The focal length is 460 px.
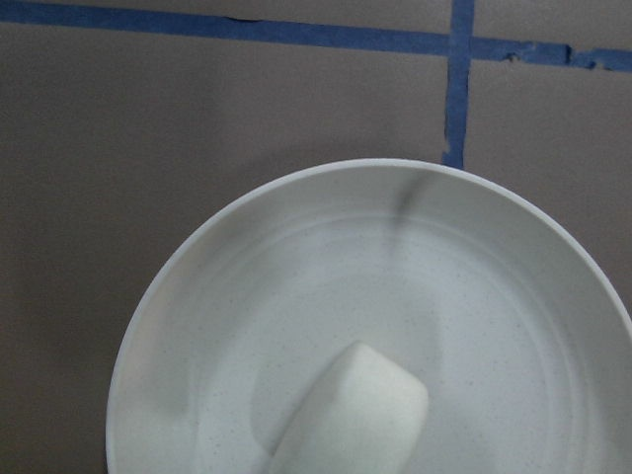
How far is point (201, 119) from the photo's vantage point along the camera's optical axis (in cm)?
19.8

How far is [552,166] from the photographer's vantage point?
0.197m

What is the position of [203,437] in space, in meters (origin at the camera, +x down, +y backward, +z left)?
(0.080, -0.186, 0.046)

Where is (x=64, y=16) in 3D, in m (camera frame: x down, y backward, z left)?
(-0.098, -0.199, 0.110)

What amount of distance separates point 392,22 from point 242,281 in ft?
0.424

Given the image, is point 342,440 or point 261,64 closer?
point 342,440

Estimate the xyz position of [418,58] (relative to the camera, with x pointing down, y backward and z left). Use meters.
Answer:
(-0.078, -0.199, -0.044)

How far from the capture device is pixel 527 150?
7.77 inches

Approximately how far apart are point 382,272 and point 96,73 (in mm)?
150

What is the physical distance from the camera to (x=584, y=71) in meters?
0.199

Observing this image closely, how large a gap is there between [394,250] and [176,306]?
9.0cm

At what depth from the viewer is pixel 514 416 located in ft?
0.617

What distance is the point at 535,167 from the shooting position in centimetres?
19.7

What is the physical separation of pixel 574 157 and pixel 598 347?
0.261 feet

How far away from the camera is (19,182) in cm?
19.6

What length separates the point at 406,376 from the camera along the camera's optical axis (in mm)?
187

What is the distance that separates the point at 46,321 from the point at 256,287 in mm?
91

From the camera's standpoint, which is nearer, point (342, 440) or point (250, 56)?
point (342, 440)

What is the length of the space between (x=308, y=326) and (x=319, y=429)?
0.040 m

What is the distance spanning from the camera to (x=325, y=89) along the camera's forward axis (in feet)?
0.651
